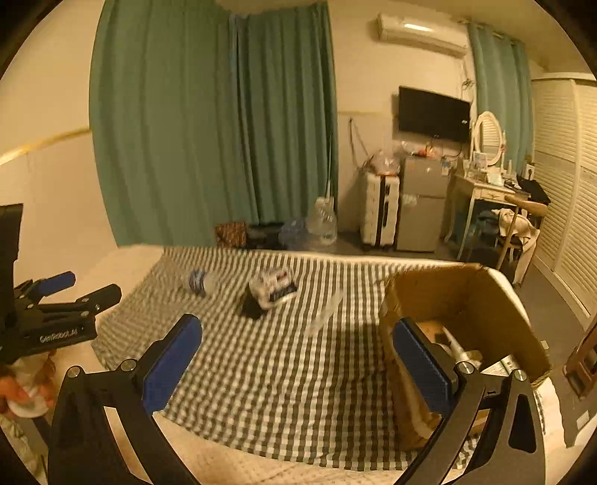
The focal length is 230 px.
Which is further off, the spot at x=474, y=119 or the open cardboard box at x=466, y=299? The spot at x=474, y=119 is more distant.
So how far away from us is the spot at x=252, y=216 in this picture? 2.35m, roughly.
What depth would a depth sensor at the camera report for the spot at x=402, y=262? The depth is 0.62m.
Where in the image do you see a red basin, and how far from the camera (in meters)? I can't find the red basin in this picture.
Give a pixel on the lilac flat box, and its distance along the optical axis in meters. I can't tell, because I don't see any lilac flat box.
